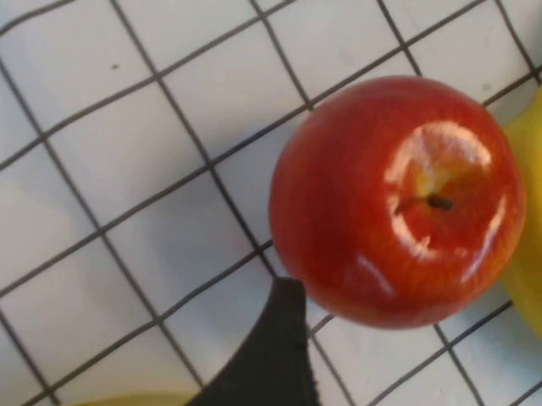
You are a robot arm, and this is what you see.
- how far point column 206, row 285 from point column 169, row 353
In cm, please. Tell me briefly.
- Best guess: 3 cm.
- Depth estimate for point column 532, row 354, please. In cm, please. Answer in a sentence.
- Its depth is about 23 cm.
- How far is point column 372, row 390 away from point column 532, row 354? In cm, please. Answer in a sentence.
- I'd say 7 cm.
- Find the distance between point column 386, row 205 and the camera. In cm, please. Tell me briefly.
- About 14 cm from the camera.
